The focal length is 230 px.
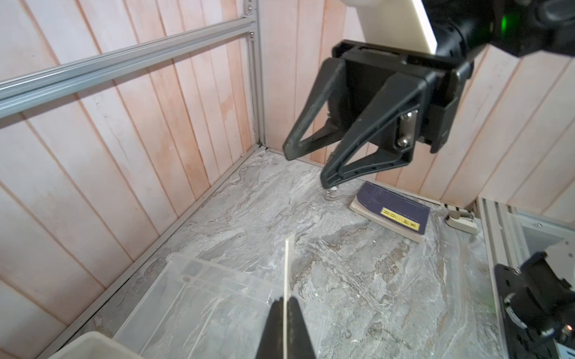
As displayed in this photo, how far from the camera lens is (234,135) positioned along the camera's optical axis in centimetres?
76.6

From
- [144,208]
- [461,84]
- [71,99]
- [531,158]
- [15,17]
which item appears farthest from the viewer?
[531,158]

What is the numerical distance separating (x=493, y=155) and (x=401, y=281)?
406mm

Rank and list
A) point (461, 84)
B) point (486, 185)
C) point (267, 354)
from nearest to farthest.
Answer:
point (267, 354) < point (461, 84) < point (486, 185)

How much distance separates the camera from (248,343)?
420 millimetres

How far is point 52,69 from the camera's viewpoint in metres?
0.329

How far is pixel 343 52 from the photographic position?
177 mm

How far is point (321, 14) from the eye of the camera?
1.936ft

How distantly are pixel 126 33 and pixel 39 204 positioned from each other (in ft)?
1.001

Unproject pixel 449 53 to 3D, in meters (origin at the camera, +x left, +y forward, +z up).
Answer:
(-0.109, 0.158, 0.080)

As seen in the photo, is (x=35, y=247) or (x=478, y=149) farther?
(x=478, y=149)

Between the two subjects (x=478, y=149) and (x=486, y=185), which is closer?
(x=478, y=149)

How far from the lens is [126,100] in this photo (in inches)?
17.60

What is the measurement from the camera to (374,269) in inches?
20.53

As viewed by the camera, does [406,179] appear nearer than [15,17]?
No

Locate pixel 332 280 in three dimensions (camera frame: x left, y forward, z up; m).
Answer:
(-0.095, 0.503, -0.201)

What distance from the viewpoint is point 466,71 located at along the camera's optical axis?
0.443ft

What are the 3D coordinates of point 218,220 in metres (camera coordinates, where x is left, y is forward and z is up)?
(0.182, 0.613, -0.101)

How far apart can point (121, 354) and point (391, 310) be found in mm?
440

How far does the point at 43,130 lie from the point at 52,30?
0.139 metres

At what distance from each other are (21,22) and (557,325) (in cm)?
89.4

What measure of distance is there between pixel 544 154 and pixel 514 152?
5.4 cm

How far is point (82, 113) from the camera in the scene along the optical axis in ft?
1.282
